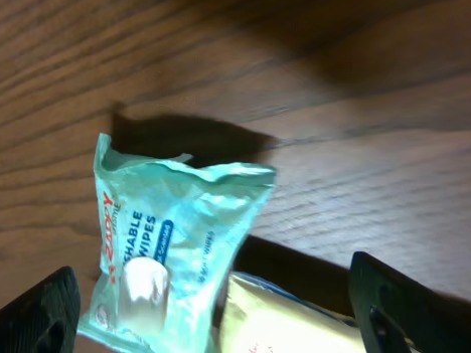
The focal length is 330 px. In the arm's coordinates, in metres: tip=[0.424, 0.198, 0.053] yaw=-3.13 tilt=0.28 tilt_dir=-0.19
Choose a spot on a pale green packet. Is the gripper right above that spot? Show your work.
Pale green packet: pixel (178, 210)
Going straight down, the gripper lands at: (228, 235)
Gap right in the picture ~ -0.020 m
Gap up in the picture ~ 0.006 m
Picture right, in the arm's axes = (cos(yaw), sin(yaw)) = (cos(-3.13), sin(-3.13)) = (-1.000, -0.012)
Picture up, in the arm's axes = (-sin(yaw), cos(yaw)) = (0.012, -1.000)
Move = gap right * picture right + gap up * picture up = -0.020 * (-1.000, -0.012) + 0.006 * (0.012, -1.000) = (0.020, -0.006) m
New position = tip + move = (0.424, 0.198) + (0.020, -0.006) = (0.444, 0.192) m
Distance to move = sqrt(0.020**2 + (-0.006)**2) = 0.021 m
Lined up (within 0.02 m)? 0.021 >= 0.02, so no
